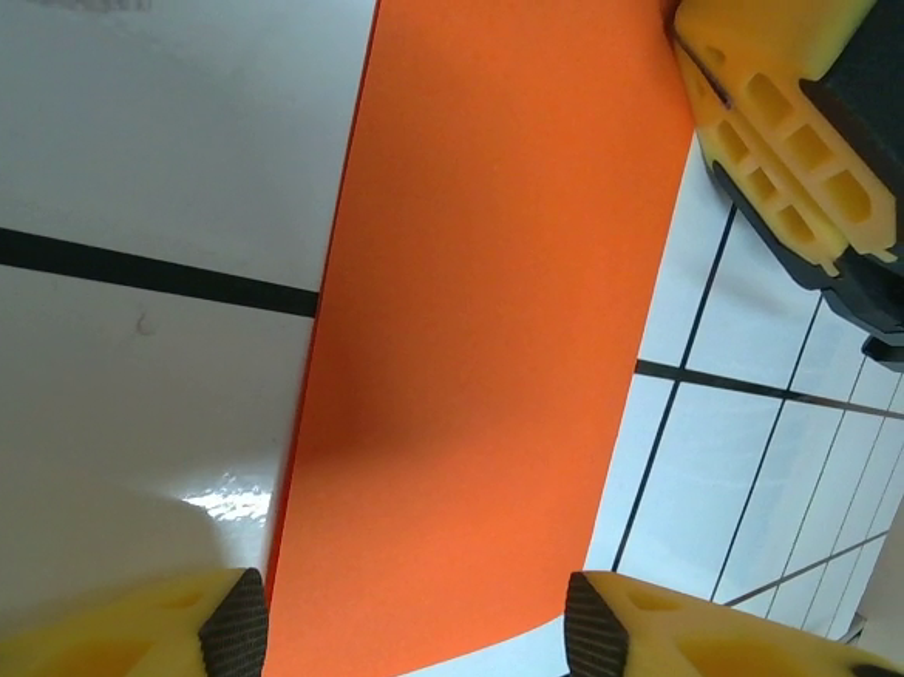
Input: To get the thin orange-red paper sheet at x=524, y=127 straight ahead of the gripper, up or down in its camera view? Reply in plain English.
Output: Up.
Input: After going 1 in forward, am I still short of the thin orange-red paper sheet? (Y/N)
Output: Y.
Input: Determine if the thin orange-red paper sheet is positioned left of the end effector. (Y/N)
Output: N.
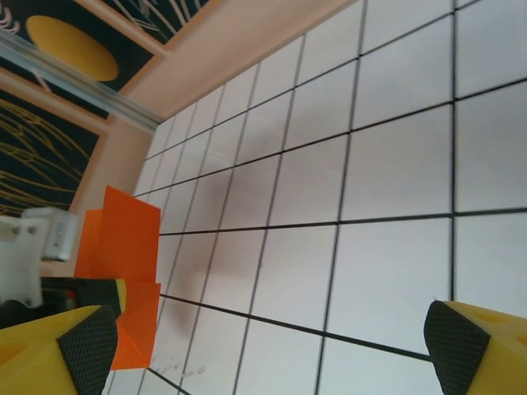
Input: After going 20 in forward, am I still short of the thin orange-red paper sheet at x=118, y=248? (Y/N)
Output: N.
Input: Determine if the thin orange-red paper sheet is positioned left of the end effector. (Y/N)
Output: Y.
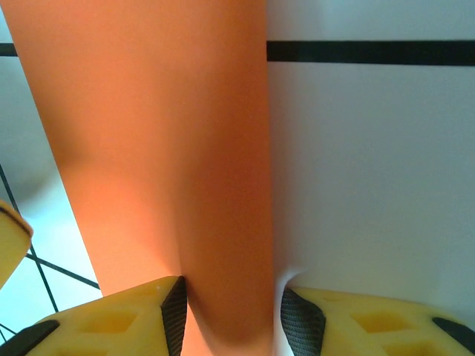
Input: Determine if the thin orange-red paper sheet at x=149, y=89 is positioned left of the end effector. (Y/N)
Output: Y.
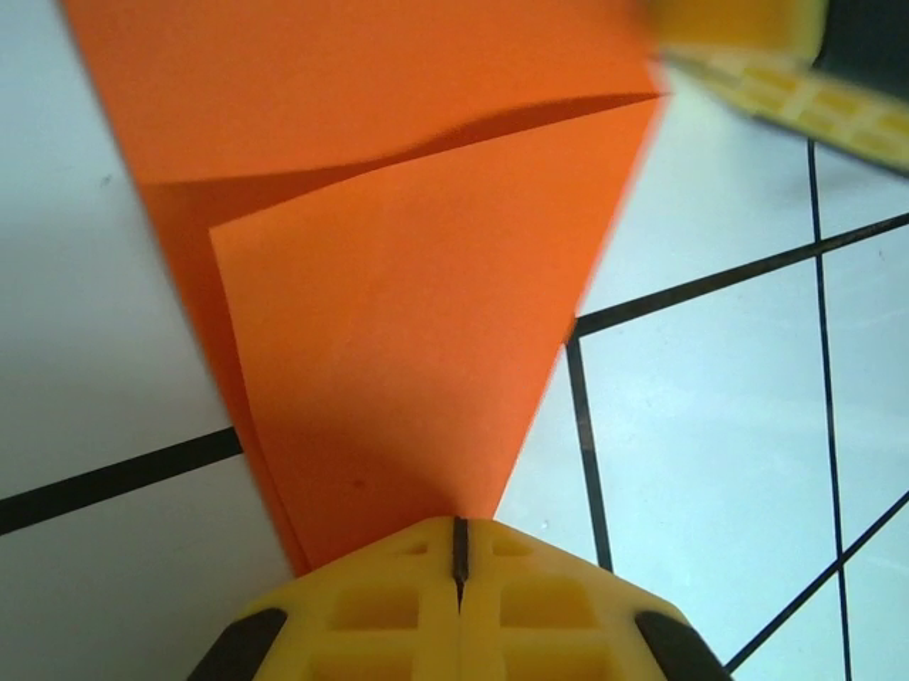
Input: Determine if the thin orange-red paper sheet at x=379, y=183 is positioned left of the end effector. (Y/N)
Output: Y.
